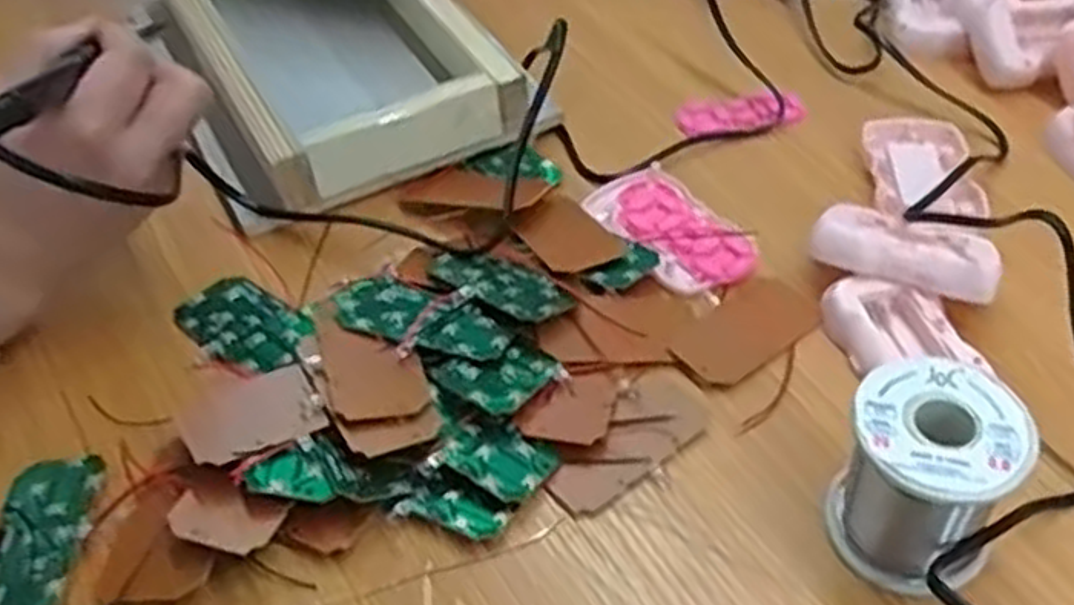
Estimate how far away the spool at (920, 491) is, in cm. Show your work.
Opposite edges: (1001, 380), (844, 563)
Real span: about 8.8 cm
Apparent span = sqrt((1001 - 844)^2 + (563 - 380)^2) = 241 px
Focal length: about 1020 px
Distance = focal length * real span / apparent span = 1020 * 8.8 / 241 = 37.2 cm
